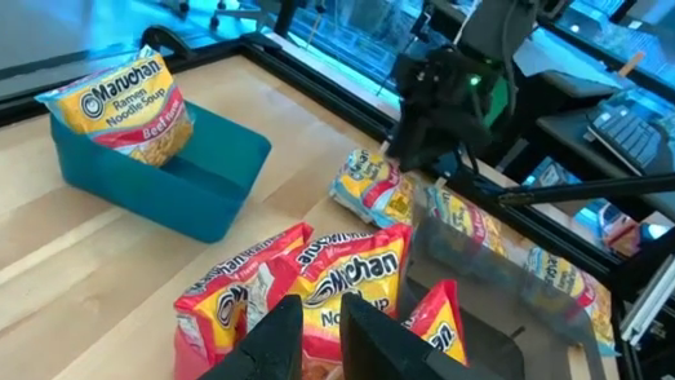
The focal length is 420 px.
how far to the teal tray at (167, 181) from the fingertips
Use centimeters. Tell me briefly.
=> About 28.4 cm.
